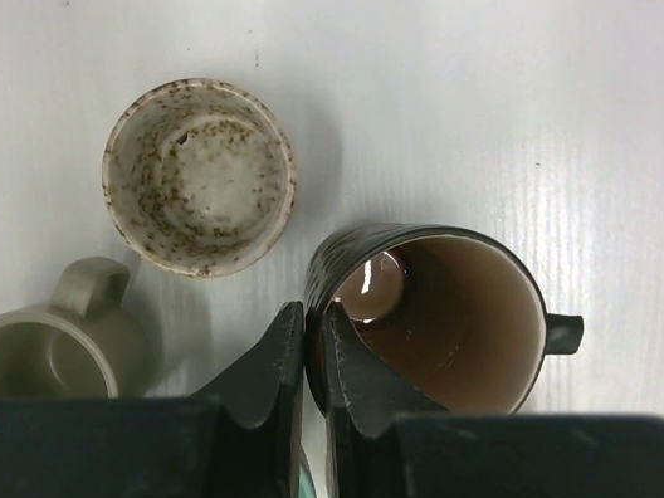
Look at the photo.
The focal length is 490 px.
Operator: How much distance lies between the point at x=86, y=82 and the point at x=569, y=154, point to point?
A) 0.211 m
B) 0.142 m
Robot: A) 0.211 m
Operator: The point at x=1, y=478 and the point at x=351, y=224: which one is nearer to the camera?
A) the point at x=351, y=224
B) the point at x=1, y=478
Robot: B) the point at x=1, y=478
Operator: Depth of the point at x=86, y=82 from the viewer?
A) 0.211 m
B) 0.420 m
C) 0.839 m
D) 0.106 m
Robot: A) 0.211 m
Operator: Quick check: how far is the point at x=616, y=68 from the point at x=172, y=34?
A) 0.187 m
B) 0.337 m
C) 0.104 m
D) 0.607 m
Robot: A) 0.187 m
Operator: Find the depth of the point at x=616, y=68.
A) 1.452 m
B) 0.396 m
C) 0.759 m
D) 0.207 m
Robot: D) 0.207 m
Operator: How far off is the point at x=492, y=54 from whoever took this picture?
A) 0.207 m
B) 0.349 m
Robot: A) 0.207 m
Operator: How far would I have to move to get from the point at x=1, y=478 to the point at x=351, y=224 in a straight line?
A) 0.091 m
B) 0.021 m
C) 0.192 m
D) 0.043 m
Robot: C) 0.192 m
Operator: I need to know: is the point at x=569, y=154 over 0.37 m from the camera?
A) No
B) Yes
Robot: A) No
